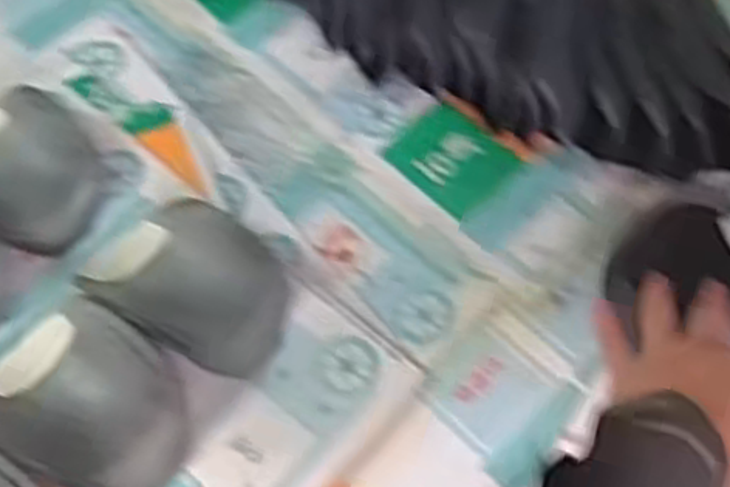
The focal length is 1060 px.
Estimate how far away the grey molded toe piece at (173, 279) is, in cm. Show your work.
Opposite edges: (115, 239), (279, 347)
Real size ≈ 13.0 cm
Size in pixels = √((279 − 115)² + (347 − 239)²) = 196 px
Depth = focal length × real size ÷ size in pixels = 1060 × 13.0 ÷ 196 = 70.3 cm
